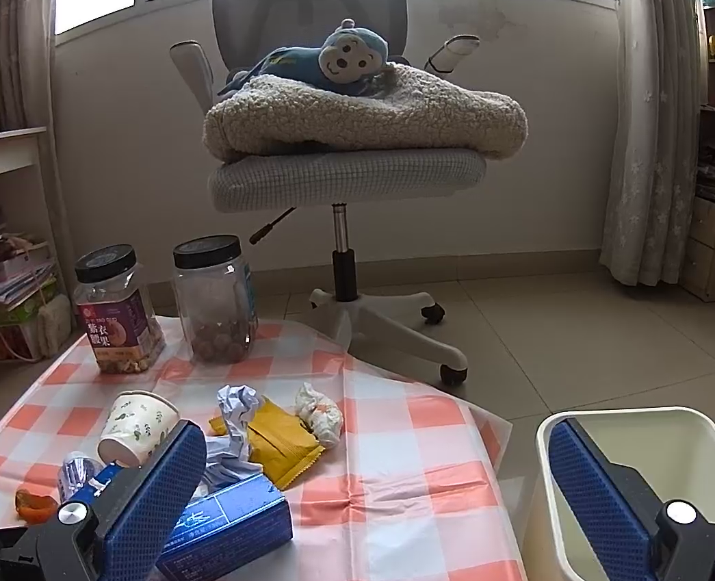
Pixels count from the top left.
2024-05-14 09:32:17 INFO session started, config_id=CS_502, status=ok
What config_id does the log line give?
CS_502
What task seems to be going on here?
It looks like trash is being cleared off the table and put into the bin.
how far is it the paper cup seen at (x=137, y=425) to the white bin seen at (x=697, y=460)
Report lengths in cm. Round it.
~61 cm
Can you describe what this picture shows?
A gripper reaches over a low table with a checked cloth that holds jars and a pile of litter, with an open bin beside it and an office chair behind.
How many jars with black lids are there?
There are two jars with black lids.
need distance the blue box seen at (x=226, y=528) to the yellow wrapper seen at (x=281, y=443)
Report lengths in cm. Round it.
The distance is about 14 cm.
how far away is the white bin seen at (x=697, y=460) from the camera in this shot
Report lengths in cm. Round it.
About 33 cm.
